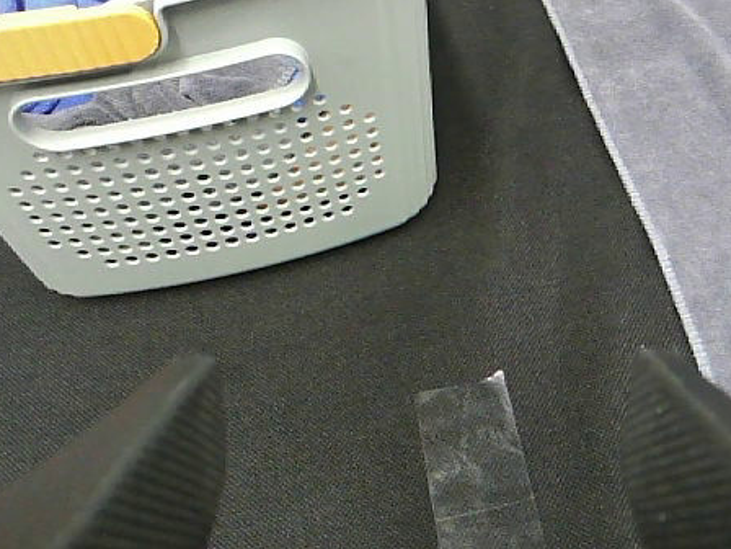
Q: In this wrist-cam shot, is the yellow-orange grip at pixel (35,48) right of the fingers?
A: no
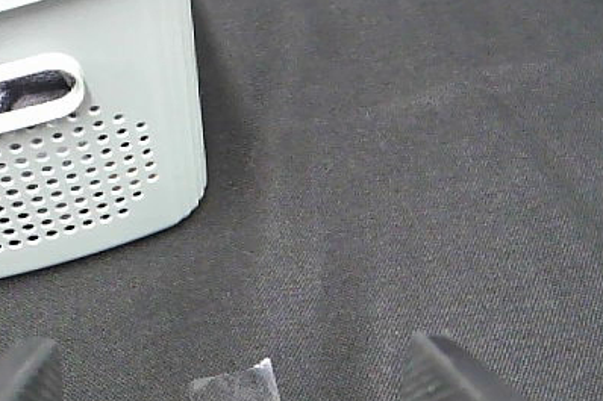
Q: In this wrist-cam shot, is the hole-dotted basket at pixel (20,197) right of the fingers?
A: no
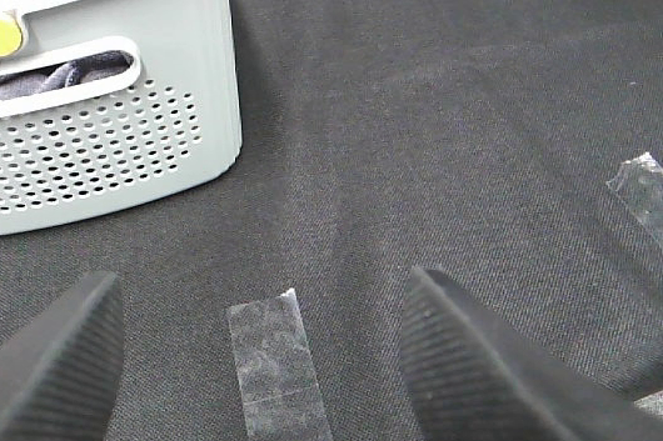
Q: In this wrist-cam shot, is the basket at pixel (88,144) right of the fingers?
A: no
